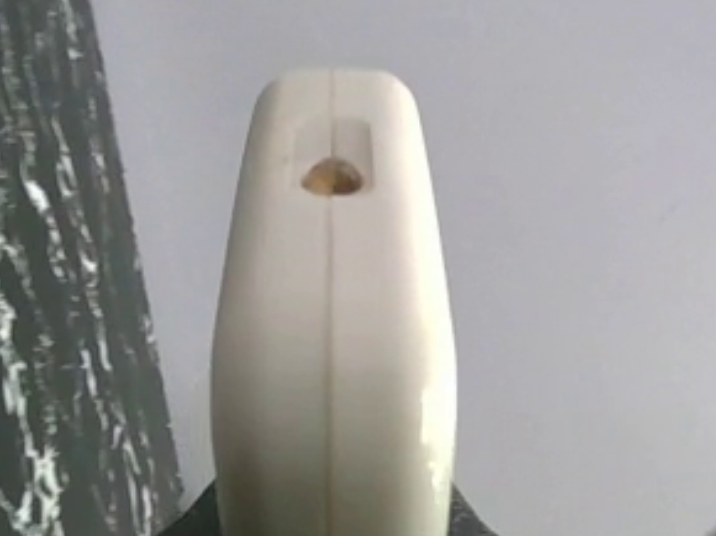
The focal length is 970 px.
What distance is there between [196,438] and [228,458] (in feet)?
2.432

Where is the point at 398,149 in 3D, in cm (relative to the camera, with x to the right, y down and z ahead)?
(0.3, -1.0, 8.5)

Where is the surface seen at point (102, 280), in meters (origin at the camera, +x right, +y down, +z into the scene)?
(-0.164, 0.009, 0.616)

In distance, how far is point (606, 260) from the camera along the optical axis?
769 millimetres

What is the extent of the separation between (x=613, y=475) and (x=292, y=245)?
769mm

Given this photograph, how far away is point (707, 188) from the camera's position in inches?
29.88

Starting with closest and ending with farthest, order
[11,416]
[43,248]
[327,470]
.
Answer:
[327,470] < [11,416] < [43,248]

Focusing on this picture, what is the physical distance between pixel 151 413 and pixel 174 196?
0.187m

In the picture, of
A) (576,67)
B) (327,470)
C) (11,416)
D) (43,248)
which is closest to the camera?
(327,470)

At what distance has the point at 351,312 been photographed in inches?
2.67

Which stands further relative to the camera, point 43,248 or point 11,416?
point 43,248

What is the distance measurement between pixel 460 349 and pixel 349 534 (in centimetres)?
72.1

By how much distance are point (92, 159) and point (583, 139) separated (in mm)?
371

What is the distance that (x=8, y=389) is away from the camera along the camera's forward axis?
1.475ft

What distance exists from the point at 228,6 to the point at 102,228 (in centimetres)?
22.3

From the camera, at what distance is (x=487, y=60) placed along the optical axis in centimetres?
75.4

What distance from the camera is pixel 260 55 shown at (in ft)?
2.489

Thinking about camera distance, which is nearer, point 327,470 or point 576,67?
point 327,470

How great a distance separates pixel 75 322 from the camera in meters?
0.557

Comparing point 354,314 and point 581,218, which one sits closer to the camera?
point 354,314

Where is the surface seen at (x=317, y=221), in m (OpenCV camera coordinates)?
(-0.003, -0.004, 0.075)

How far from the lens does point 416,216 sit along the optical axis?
7.7 centimetres

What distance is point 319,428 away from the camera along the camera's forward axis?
6.5 centimetres
